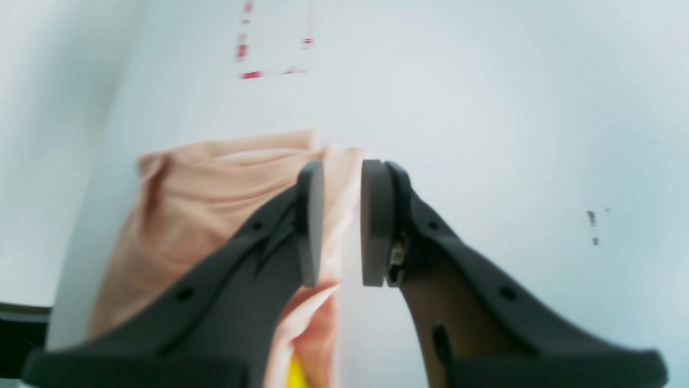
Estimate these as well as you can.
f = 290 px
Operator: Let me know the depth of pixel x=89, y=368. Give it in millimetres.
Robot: 41 mm from the camera.
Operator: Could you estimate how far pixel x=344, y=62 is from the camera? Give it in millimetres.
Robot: Estimated at 292 mm.
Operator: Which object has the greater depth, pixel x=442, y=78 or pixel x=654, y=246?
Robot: Pixel x=442, y=78 is more distant.
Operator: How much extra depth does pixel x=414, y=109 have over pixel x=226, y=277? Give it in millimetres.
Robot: I'd say 197 mm.
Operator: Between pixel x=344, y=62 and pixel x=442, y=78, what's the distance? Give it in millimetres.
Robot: 97 mm or so.
